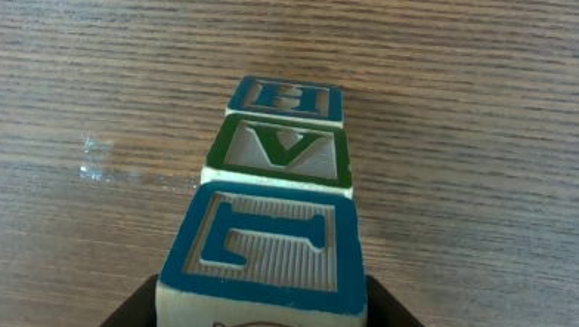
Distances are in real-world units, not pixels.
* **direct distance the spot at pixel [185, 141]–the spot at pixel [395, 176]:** 70 mm
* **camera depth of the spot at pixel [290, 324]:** 72 mm
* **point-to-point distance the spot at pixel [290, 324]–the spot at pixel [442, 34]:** 99 mm
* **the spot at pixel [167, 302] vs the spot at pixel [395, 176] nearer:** the spot at pixel [167, 302]
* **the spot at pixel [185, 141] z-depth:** 157 mm
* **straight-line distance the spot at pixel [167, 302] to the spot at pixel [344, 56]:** 94 mm
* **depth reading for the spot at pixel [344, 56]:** 141 mm
